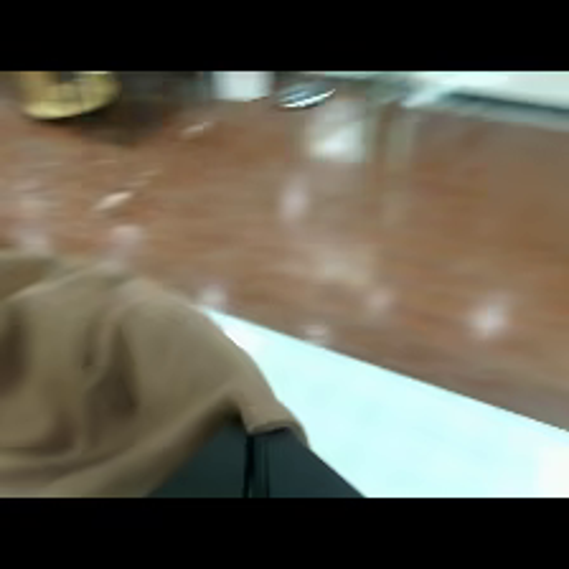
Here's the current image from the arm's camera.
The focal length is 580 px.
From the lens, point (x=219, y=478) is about 14 cm away.
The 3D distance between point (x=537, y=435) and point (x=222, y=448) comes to 73 cm.
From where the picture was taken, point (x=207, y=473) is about 14 cm away.
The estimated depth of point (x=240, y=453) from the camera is 16 cm.
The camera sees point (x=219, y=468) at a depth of 15 cm.
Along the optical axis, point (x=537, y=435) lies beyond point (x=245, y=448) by 60 cm.
